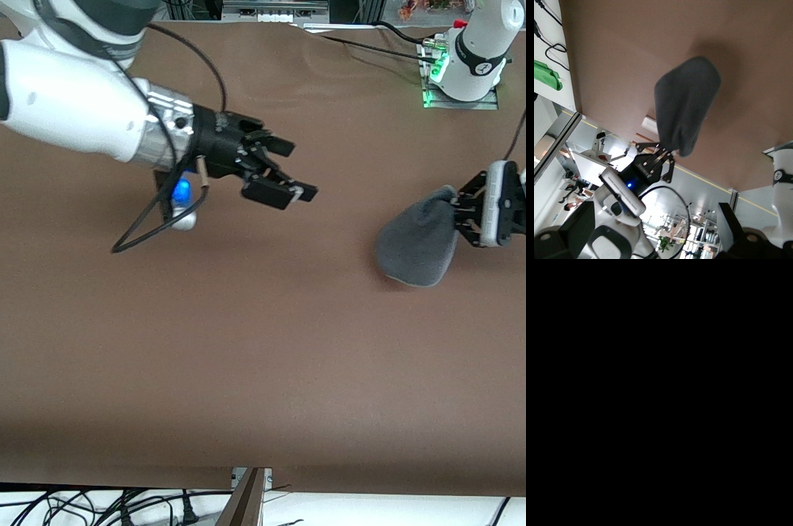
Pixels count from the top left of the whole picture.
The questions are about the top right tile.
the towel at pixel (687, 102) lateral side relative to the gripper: right
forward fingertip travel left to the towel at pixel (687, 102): 41.5 cm
